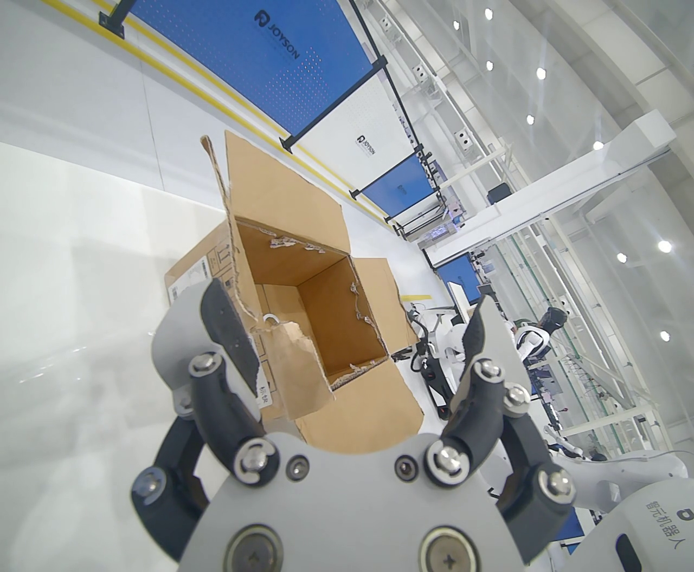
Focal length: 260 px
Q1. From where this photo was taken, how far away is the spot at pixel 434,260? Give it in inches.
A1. 268.1 in

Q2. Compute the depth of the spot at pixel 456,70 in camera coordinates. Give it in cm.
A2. 691.9 cm

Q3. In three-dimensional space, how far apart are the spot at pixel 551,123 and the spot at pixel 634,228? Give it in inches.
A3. 130.9 in

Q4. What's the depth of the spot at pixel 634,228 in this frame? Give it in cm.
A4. 586.4 cm

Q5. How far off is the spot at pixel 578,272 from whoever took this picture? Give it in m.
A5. 6.546 m

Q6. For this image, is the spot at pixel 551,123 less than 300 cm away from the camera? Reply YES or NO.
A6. NO

